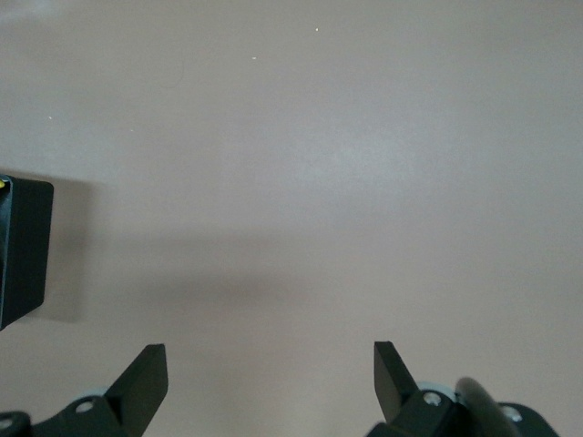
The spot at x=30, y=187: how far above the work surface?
Approx. 7 cm
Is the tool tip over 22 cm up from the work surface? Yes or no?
Yes
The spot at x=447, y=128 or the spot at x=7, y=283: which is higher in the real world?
The spot at x=7, y=283
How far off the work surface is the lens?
Approx. 60 cm
